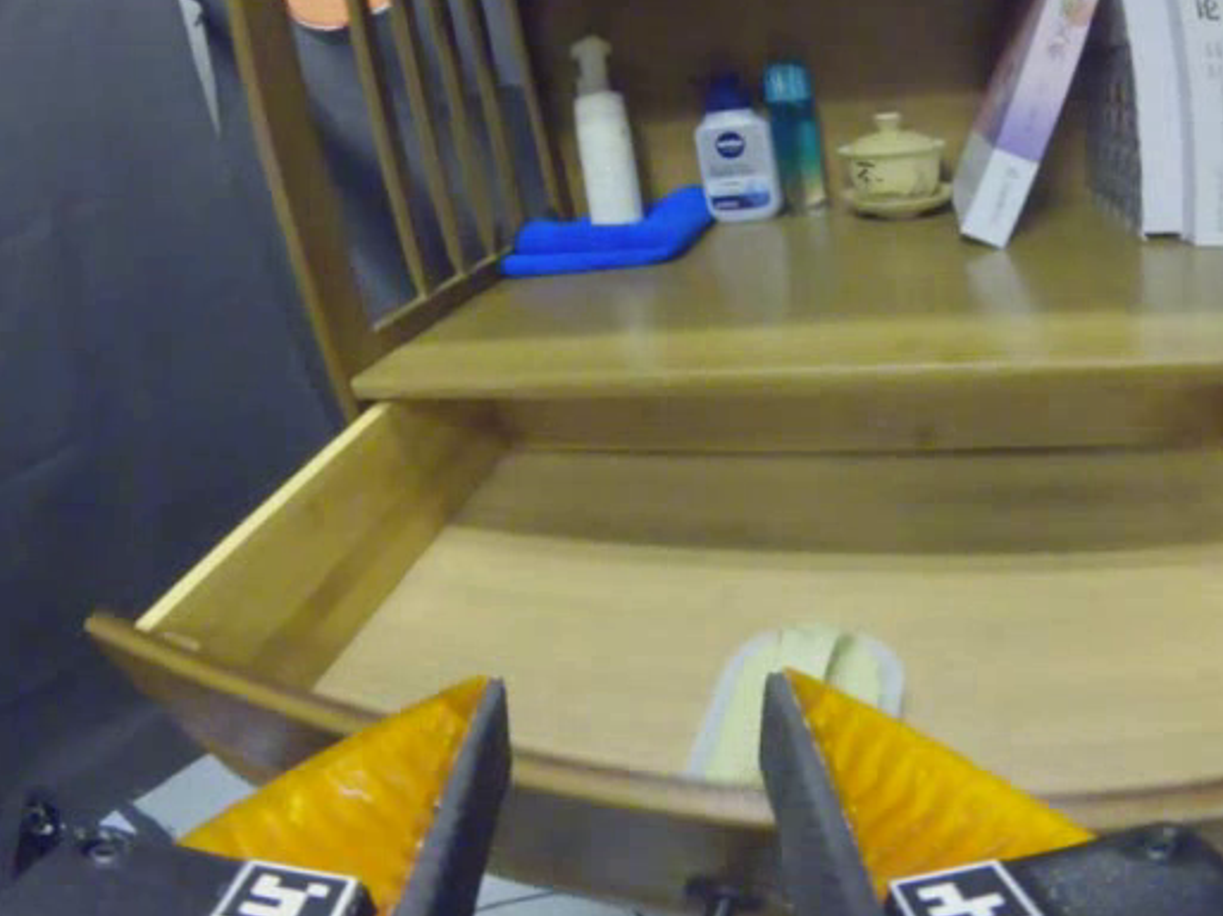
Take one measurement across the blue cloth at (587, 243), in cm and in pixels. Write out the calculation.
Real size ~ 16.7 cm
Edge pixels: (502, 263), (709, 216)
Size in pixels = sqrt((709 - 502)**2 + (263 - 216)**2) = 212 px
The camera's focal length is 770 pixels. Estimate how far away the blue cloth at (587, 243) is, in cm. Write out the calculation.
Depth = focal length * real size / size in pixels = 770 * 16.7 / 212 = 60.7 cm
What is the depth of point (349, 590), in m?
0.377
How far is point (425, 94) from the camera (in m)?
0.489
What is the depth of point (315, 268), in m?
0.398
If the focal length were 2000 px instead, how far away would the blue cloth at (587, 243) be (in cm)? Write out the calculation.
Depth = focal length * real size / size in pixels = 2000 * 16.7 / 212 = 157.5 cm
